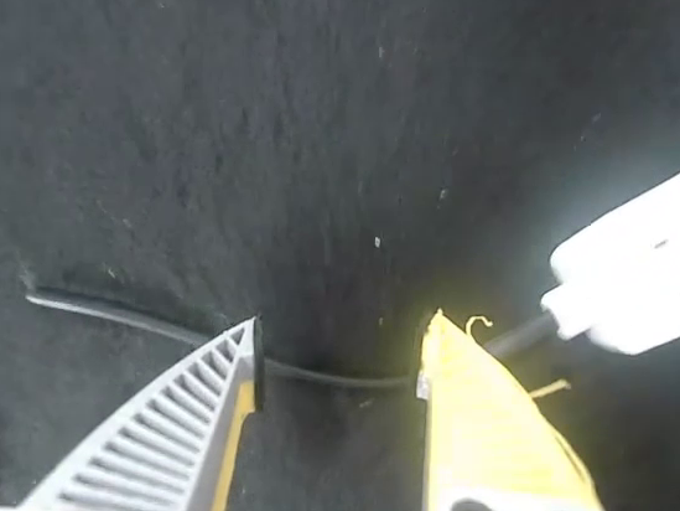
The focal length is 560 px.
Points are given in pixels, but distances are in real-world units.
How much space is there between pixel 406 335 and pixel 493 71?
0.232 ft

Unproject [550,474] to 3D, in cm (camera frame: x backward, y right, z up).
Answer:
(-8.1, 3.0, -3.1)

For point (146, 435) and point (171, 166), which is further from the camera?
point (171, 166)

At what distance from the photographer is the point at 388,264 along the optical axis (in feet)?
0.48

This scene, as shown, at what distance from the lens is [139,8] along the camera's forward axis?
137 millimetres

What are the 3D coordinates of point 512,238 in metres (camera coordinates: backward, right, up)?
(-0.147, 0.044, 0.004)

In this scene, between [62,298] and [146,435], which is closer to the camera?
[146,435]

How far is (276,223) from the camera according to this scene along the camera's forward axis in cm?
14.2

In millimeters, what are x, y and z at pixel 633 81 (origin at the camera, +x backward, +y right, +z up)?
(-149, 75, 45)

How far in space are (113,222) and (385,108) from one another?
74mm

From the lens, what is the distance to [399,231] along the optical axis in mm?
146

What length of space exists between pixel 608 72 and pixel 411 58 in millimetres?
51

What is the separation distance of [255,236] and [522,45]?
8.3cm

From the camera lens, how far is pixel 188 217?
0.14 metres

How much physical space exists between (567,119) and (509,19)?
0.03 metres

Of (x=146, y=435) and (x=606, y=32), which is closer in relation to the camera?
(x=146, y=435)

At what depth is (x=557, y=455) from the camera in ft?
0.28

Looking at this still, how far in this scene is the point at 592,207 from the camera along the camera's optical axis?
14.9 centimetres

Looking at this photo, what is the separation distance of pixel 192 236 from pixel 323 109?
0.151ft

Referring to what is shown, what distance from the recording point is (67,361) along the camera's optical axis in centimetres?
13.9

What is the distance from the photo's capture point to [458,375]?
0.10 meters
